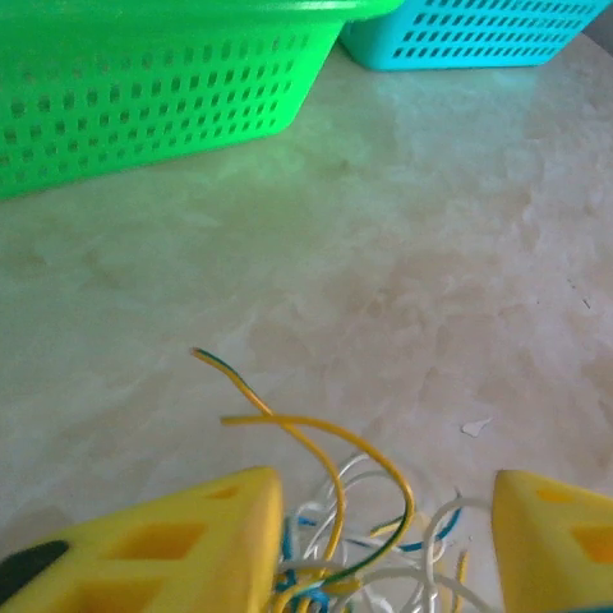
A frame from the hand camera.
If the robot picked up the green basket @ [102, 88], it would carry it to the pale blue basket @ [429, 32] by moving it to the right in the frame.
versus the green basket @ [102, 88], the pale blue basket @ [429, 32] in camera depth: farther
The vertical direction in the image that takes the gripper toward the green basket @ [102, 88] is up.
